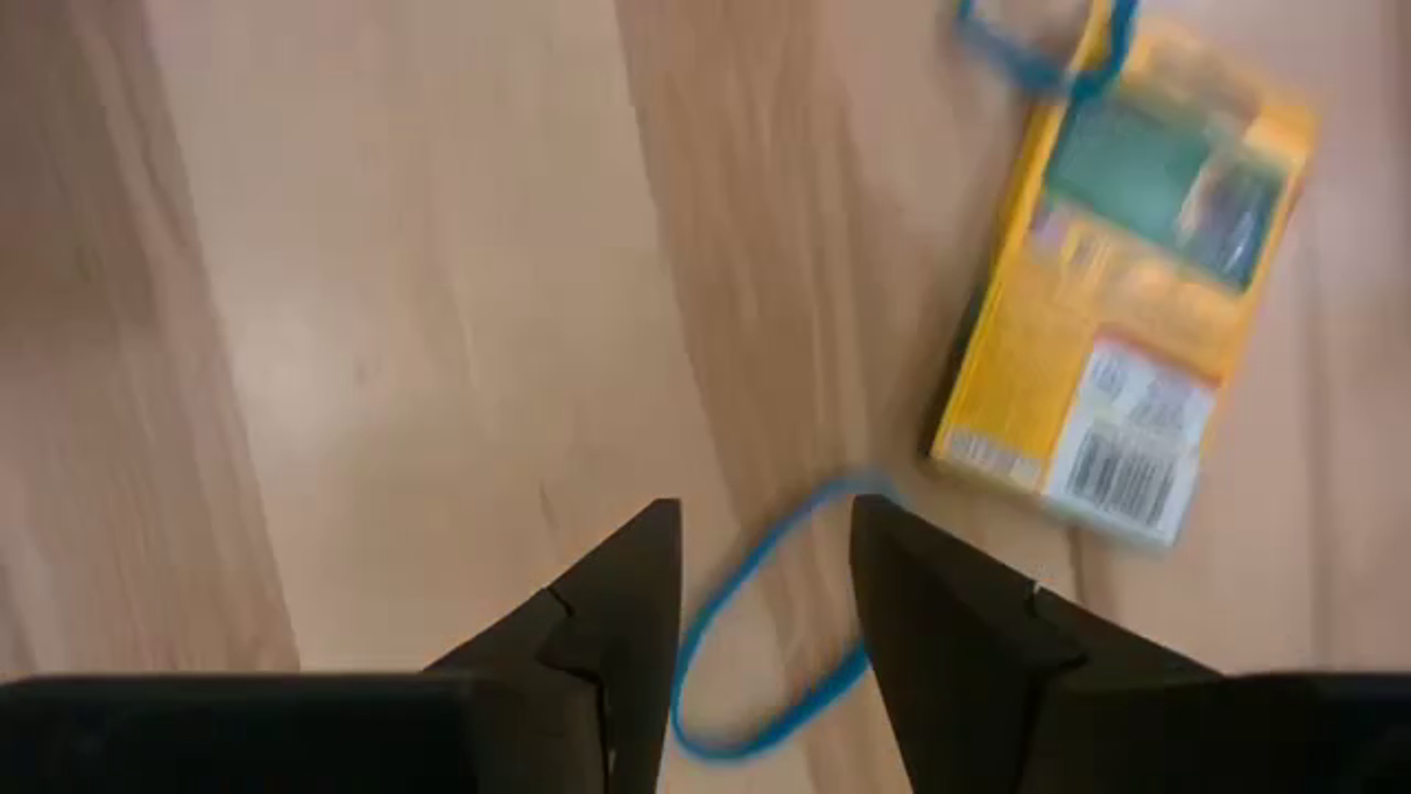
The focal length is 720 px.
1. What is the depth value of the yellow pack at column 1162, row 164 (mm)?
161 mm
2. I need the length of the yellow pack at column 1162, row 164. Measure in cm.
11.2 cm
